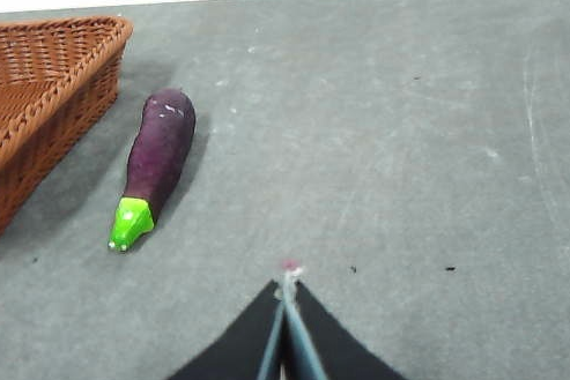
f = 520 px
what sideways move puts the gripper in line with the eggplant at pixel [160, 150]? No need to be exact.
9 centimetres to the left.

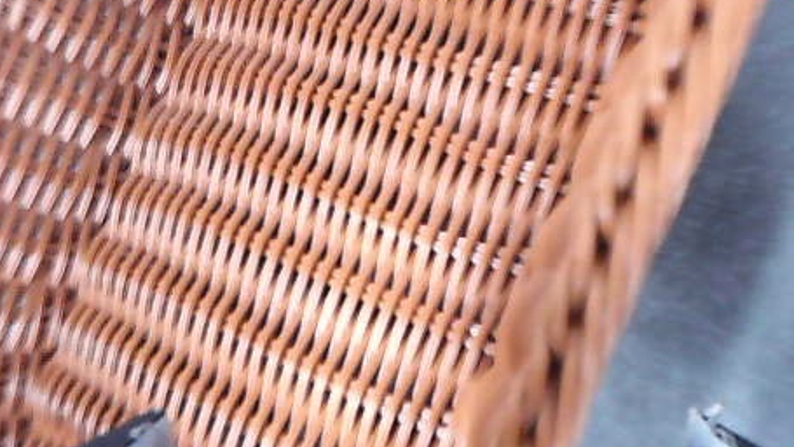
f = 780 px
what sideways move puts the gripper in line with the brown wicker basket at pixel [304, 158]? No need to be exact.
4 centimetres to the left.

